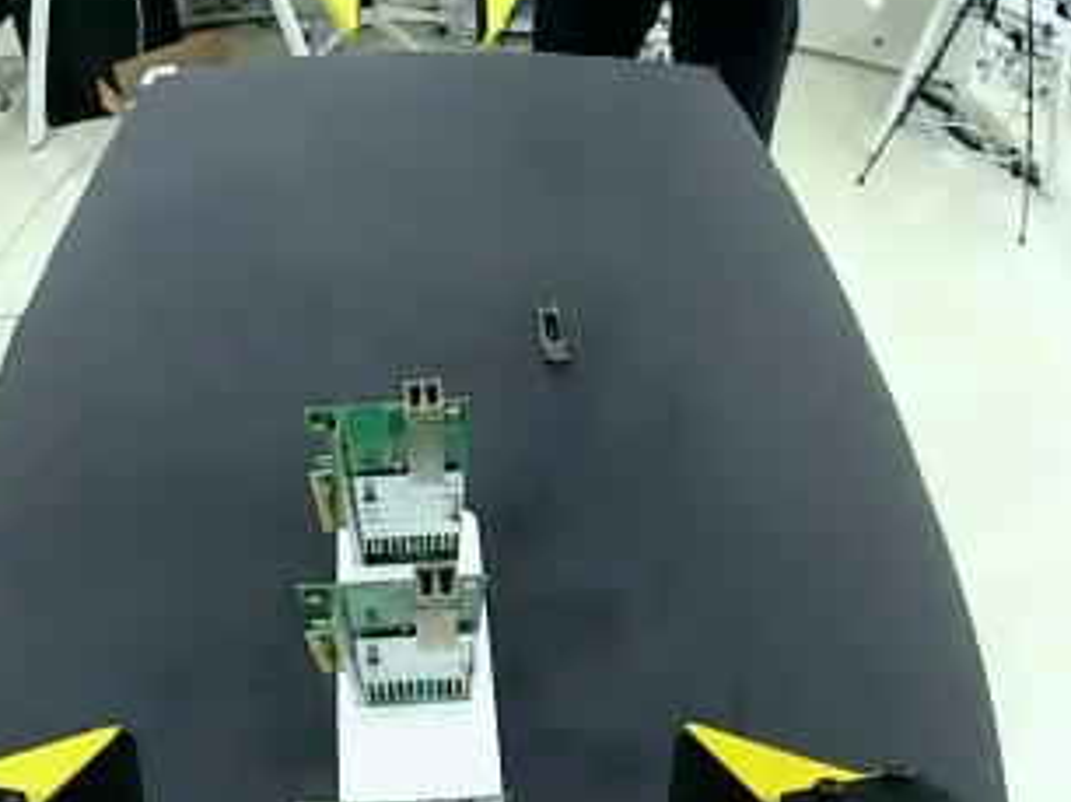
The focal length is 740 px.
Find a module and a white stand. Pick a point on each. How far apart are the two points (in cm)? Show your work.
Module: at (390, 467), depth ~ 31.8 cm
White stand: at (421, 751), depth ~ 35.3 cm
Gap across the image ~ 14.1 cm
Depth gap = 35.3 - 31.8 = 3.5 cm
Total distance = sqrt(gap across the image**2 + depth gap**2) = sqrt(14.1**2 + 3.5**2) = 14.5 cm
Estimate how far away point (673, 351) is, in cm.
49.4
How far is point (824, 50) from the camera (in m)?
2.497
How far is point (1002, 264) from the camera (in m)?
1.763
